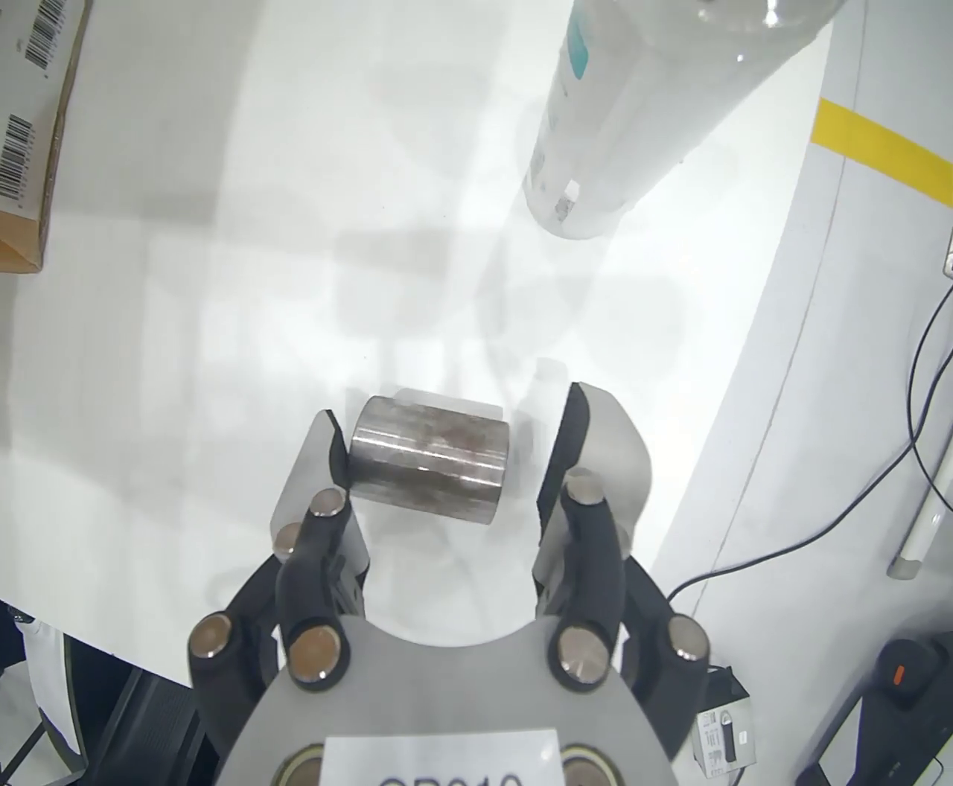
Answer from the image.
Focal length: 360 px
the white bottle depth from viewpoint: 2.8 inches
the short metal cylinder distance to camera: 4.4 inches
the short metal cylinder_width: 1.4 inches
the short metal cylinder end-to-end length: 1.9 inches
